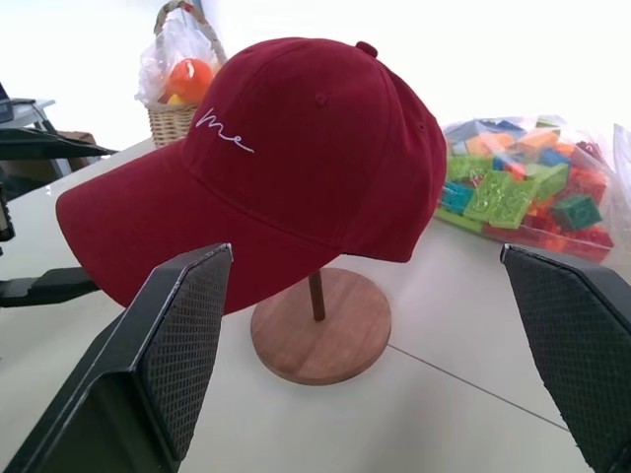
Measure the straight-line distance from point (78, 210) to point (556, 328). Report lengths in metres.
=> 0.223 metres
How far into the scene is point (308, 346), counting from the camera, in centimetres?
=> 37.0 centimetres
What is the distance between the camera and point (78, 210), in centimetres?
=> 21.1 centimetres
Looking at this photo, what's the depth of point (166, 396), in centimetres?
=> 6.3 centimetres
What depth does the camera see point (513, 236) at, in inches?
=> 17.9 inches
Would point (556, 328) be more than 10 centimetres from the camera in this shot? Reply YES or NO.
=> NO
